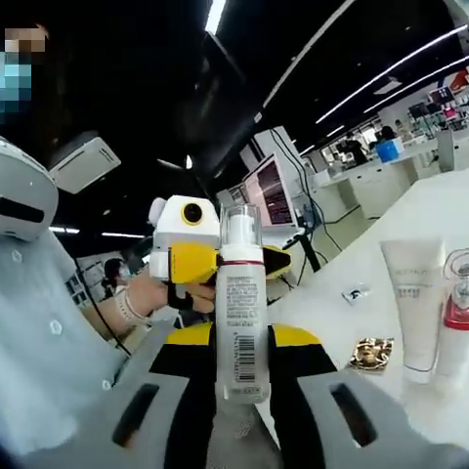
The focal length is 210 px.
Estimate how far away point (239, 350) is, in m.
0.093
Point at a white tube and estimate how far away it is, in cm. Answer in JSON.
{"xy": [412, 305], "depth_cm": 12.0}
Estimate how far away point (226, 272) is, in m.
0.111
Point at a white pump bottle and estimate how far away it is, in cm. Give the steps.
Pixel: (242, 313)
Edge pixels: (215, 304), (266, 304)
Size in pixels = 266 - 215 = 51 px
Physical size: about 2.7 cm
Distance = focal length * physical size / size in pixels = 210 * 2.7 / 51 = 11.1 cm
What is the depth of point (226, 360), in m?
0.092
